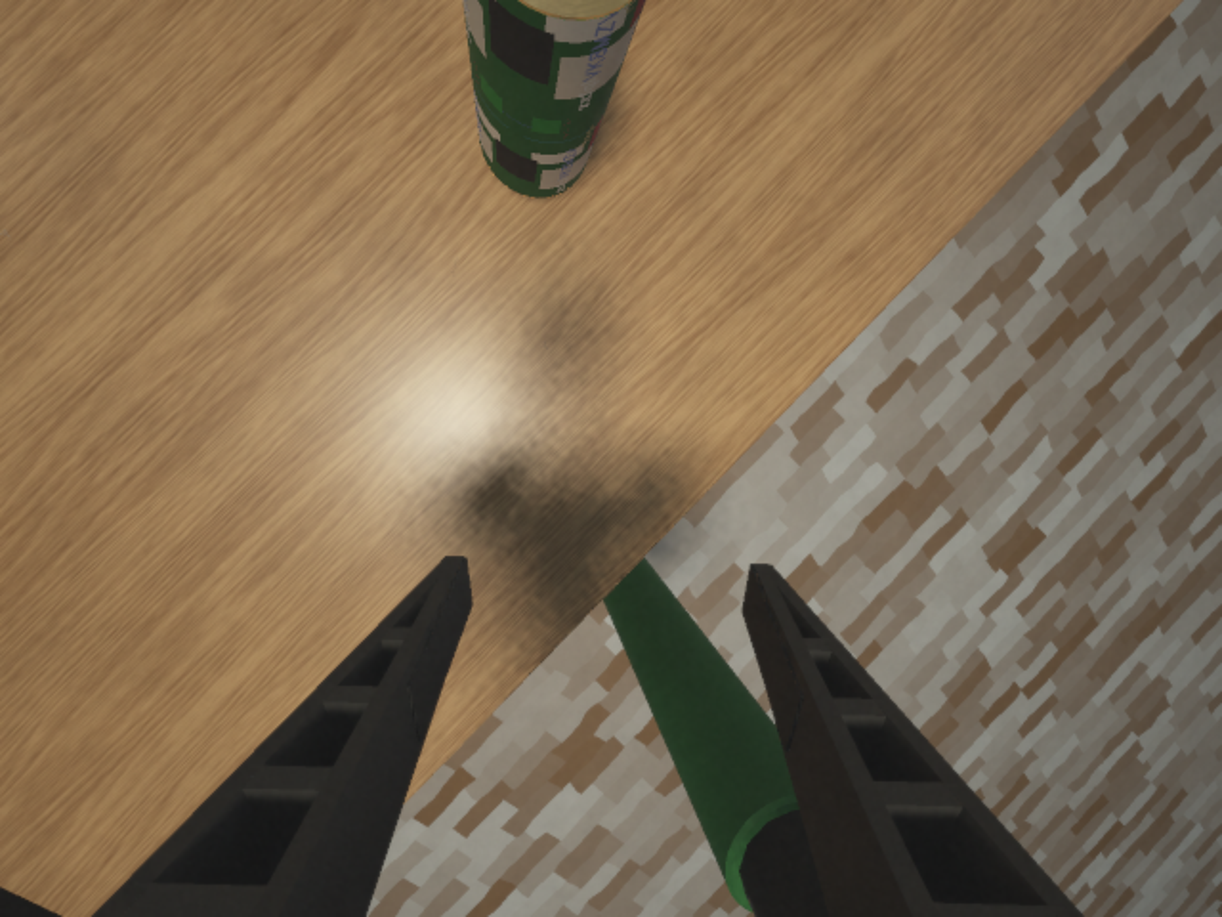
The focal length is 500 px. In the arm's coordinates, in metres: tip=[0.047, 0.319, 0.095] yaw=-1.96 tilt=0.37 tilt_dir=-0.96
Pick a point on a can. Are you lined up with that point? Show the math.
Can: pixel (545, 83)
Going straight down, the gripper lands at: (554, 475)
Error right in the picture ≈ -0.013 m
Error up in the picture ≈ 0.140 m
Picture right, in the arm's axes = (cos(yaw), sin(yaw)) = (cos(-1.96), sin(-1.96)) = (-0.379, -0.925)
Picture up, in the arm's axes = (-sin(yaw), cos(yaw)) = (0.925, -0.379)
Move = error right × picture right + error up × picture up = -0.013 × (-0.379, -0.925) + 0.140 × (0.925, -0.379) = (0.134, -0.041) m
New position = tip + move = (0.047, 0.319) + (0.134, -0.041) = (0.181, 0.278) m
Length of the move = √(0.134² + (-0.041)²) = 0.140 m
Lined up (within 0.02 m)? 0.140 ≥ 0.02, so no
